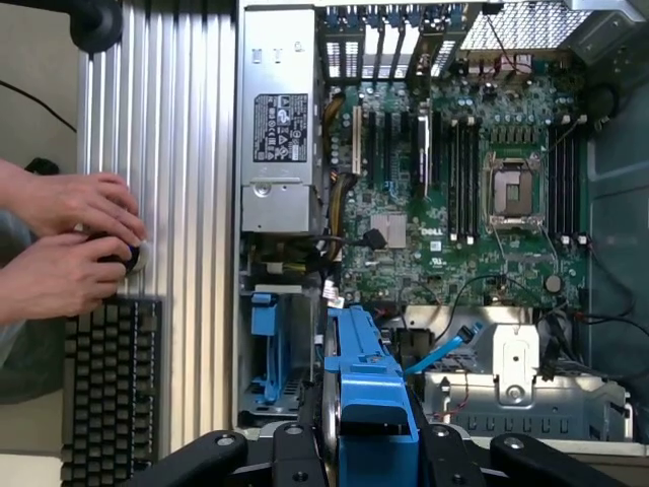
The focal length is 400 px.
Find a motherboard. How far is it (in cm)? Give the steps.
Position in the image: (470, 167)
Opposite edges: (458, 78), (458, 291)
Apparent size = 291 - 78 = 213 px
Physical size: about 27.2 cm
Distance from the camera = focal length * physical size / apparent size = 400 * 27.2 / 213 = 51.1 cm
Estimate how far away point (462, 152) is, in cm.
50.2
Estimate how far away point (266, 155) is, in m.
0.37
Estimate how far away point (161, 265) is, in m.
0.55
